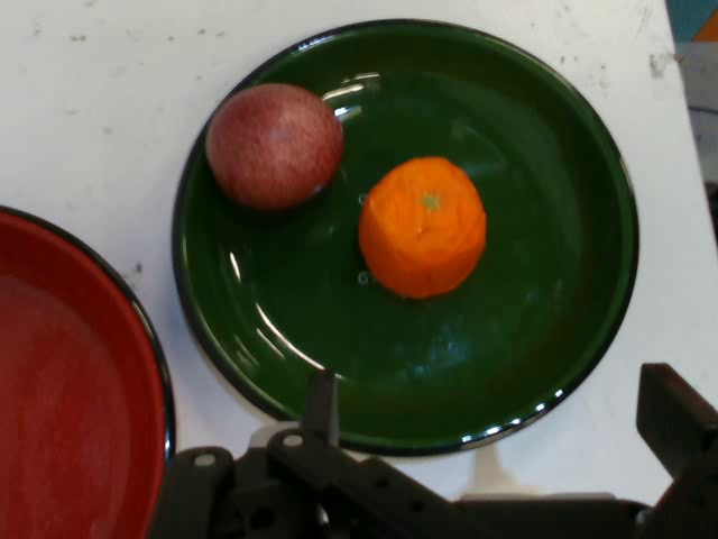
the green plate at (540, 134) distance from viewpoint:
373 millimetres
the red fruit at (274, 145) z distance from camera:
317 millimetres
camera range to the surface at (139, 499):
310 millimetres
